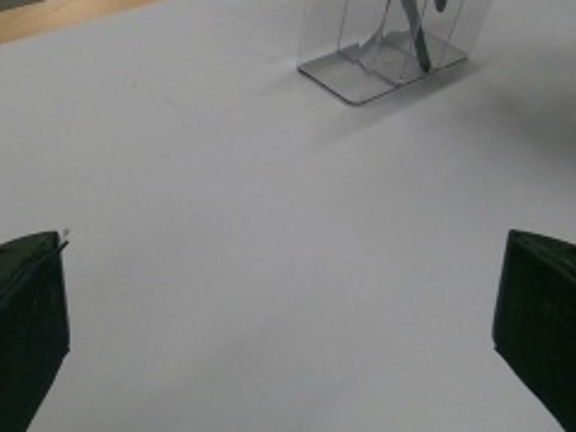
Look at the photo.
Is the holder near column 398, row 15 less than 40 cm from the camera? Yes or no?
Yes
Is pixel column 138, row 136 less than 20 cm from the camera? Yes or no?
No
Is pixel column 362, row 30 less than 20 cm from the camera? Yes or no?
No
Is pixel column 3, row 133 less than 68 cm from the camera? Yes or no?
Yes
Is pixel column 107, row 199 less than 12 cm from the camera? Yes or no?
No
